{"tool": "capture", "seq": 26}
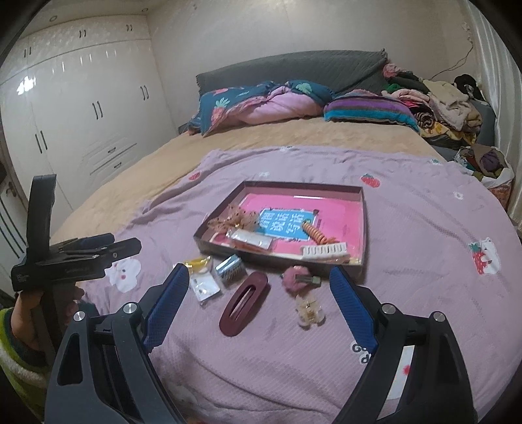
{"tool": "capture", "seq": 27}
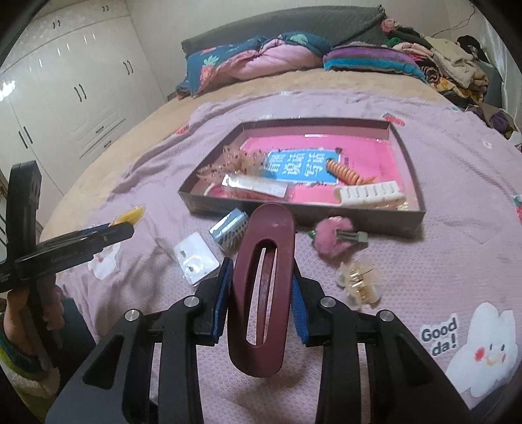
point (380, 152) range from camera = 27 cm
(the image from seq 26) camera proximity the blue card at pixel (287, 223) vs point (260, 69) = The blue card at pixel (287, 223)
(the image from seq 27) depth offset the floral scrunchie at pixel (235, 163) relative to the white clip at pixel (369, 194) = 11 cm
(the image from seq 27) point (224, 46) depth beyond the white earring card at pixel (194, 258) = 86 cm
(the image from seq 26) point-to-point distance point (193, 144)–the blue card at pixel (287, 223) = 110 cm
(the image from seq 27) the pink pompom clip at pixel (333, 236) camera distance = 17 cm
